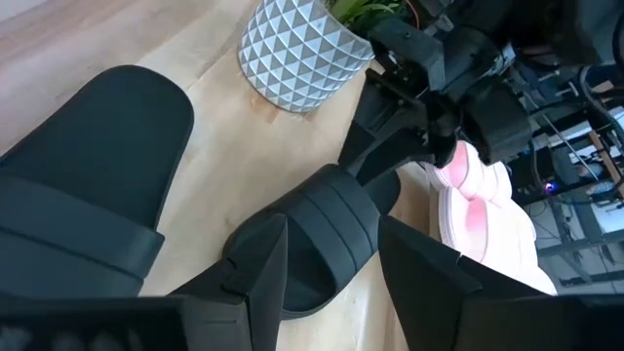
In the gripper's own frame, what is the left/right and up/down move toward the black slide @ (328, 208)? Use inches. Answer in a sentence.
The in-plane displacement from the gripper axis to the black slide @ (328, 208) amounts to 0.2 in to the right and 2.5 in down.
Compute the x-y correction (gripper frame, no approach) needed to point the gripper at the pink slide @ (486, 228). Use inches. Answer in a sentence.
Centering the claw on the pink slide @ (486, 228) means moving it 7.7 in to the right and 5.4 in down.
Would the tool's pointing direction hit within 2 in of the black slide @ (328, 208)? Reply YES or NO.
NO
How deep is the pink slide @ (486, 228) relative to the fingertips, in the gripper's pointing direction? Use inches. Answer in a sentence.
Looking down the gripper's axis, the fingertips are behind the pink slide @ (486, 228) by 9.1 in.
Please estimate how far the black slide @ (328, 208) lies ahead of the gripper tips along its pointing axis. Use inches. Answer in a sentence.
The remaining forward travel before the fingers are even with the black slide @ (328, 208) is 5.6 in.
